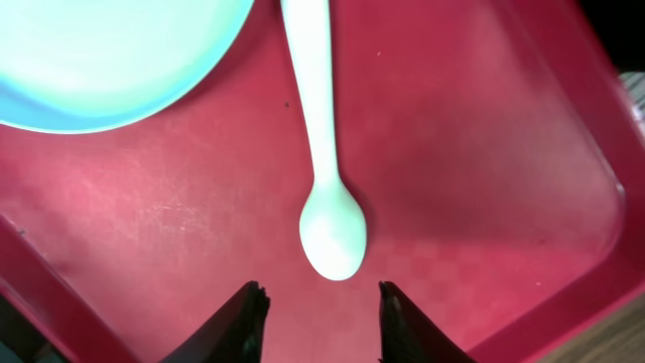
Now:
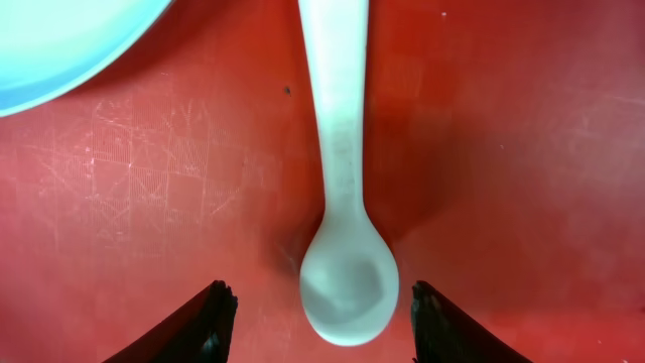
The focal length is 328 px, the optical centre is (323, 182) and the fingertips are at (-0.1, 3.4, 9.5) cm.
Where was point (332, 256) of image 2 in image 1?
[321, 215]
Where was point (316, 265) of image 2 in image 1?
[312, 222]
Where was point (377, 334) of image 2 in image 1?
[356, 271]
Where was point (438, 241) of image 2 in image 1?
[392, 192]
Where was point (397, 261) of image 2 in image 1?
[364, 211]
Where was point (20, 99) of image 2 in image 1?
[125, 119]
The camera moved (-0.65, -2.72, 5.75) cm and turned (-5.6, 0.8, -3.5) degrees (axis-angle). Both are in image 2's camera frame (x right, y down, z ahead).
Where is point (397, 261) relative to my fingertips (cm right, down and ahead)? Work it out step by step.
Match in image 1: (364, 211)
Lens distortion: small
With the camera's turn undone = (364, 211) rotated by (5.6, -0.8, 3.5) degrees = (358, 181)
Shift in y = 181 − 261 = -80 px
Pixels from centre = 181 − 182 = -1 px
Depth = (focal length × move down − pixels from centre × move ahead) / shift = (328 × (-2.72) − (-1) × 5.75) / (-80) = (-892.16 − (-5.75)) / (-80) = -886.41 / (-80) = 11.1 cm
Right of the camera = (x − centre x) × depth / focal length = (397 − 323) × 11.1 / 328 = 2.5 cm
Down from the camera = (y − centre y) × depth / focal length = (261 − 182) × 11.1 / 328 = 2.7 cm
From the fingertips = (right, down, depth) − fingertips = (2.5, 2.7, 11.1) − (-0.1, 3.4, 9.5) = (2.6, -0.7, 1.6) cm
Between the fingers? no
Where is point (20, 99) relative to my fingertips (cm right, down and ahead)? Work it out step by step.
Match in image 1: (125, 119)
Lens distortion: small
With the camera's turn undone = (125, 119) rotated by (5.6, -0.8, 3.5) degrees = (119, 72)
Shift in x = 119 − 20 = 99 px
Pixels from centre = 119 − 323 = -204 px
Depth = (focal length × move right − pixels from centre × move ahead) / shift = (328 × (-0.65) − (-204) × 5.75) / 99 = (-213.2 − (-1173)) / 99 = 959.8 / 99 = 9.7 cm
Right of the camera = (x − centre x) × depth / focal length = (20 − 323) × 9.7 / 328 = -9.0 cm
Down from the camera = (y − centre y) × depth / focal length = (99 − 182) × 9.7 / 328 = -2.5 cm
From the fingertips = (right, down, depth) − fingertips = (-9.0, -2.5, 9.7) − (-0.1, 3.4, 9.5) = (-8.9, -5.9, 0.2) cm
Between the fingers? no
